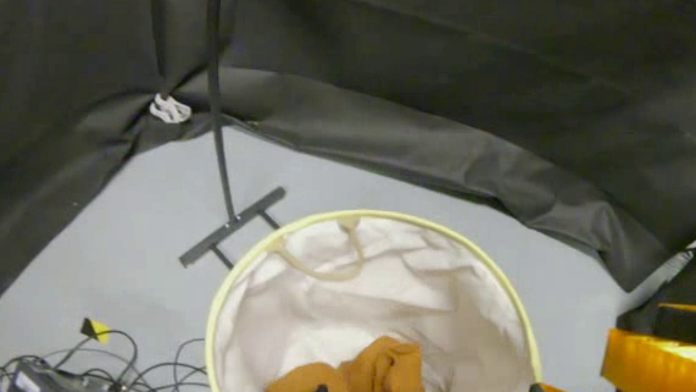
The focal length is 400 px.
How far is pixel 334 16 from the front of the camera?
63.4 cm

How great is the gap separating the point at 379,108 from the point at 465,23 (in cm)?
27.7

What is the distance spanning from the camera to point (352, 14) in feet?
2.032

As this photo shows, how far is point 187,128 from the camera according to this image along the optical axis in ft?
2.806

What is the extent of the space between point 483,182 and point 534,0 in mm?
447

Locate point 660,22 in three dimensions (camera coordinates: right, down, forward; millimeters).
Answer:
(465, -336, 413)

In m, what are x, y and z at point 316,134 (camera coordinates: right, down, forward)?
(-0.072, -0.151, 0.845)

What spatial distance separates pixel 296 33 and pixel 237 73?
189mm

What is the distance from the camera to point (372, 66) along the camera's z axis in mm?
691

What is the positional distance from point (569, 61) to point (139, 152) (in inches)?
35.81

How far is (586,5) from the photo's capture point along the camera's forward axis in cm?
45.7

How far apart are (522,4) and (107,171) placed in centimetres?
89.9

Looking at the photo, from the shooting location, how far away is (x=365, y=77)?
714mm

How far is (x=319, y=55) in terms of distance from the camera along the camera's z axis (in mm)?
707

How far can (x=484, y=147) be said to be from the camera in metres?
0.774

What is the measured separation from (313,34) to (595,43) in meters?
0.495

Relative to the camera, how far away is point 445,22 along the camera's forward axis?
22.77 inches

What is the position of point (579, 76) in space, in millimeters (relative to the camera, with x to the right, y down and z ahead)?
(379, -244, 552)
